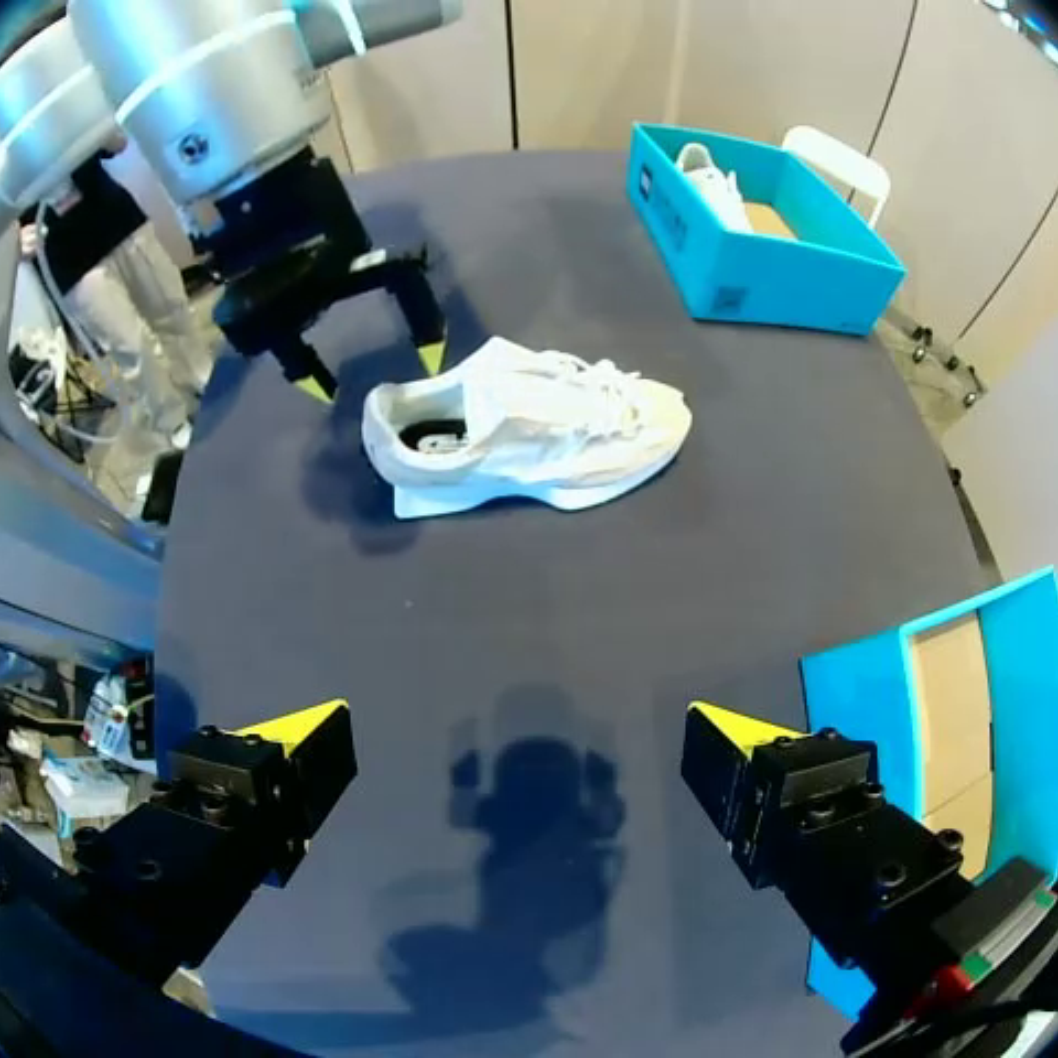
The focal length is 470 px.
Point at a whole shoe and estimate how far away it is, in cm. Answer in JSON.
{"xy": [523, 430], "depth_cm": 32.7}
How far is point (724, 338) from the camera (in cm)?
48.8
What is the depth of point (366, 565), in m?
0.40
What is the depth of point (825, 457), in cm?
42.8
